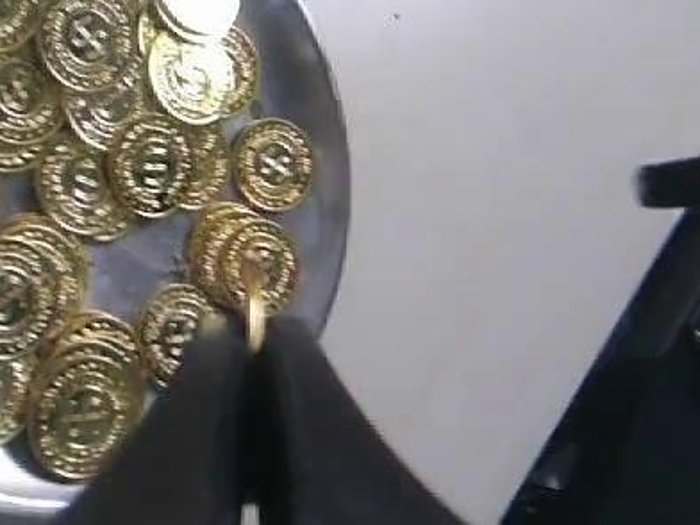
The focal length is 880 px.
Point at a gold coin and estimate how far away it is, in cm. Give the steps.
Pixel: (274, 149)
Opposite edges: (275, 118), (275, 211)
Apparent size = 211 - 118 = 93 px
Physical size ≈ 3.4 cm
Depth = focal length × physical size / apparent size = 880 × 3.4 / 93 = 32.2 cm
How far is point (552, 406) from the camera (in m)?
0.419
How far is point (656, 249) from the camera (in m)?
0.493
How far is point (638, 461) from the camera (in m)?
0.430
